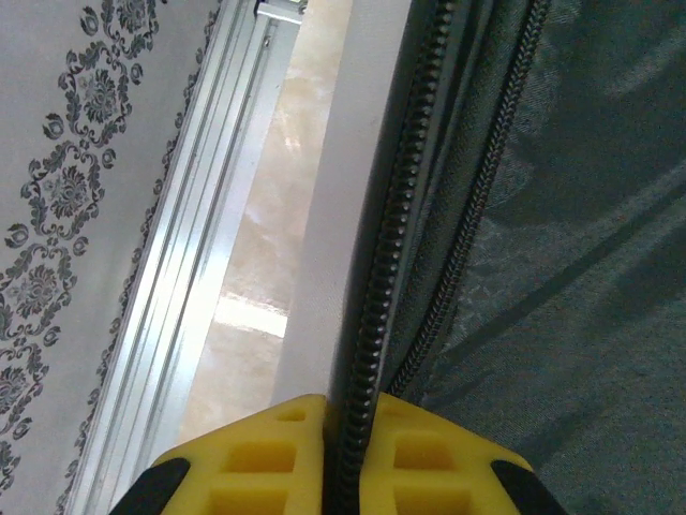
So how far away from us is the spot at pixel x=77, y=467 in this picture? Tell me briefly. Estimated at 33.3 cm.
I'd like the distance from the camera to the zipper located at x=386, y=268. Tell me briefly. 6.0 cm.
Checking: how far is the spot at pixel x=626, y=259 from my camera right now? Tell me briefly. About 21.8 cm.
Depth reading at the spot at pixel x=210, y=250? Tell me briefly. Around 33.5 cm.
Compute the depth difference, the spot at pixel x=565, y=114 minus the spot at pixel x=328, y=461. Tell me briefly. 15.8 cm more distance.
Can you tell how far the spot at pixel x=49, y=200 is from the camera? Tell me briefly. Around 22.5 cm.
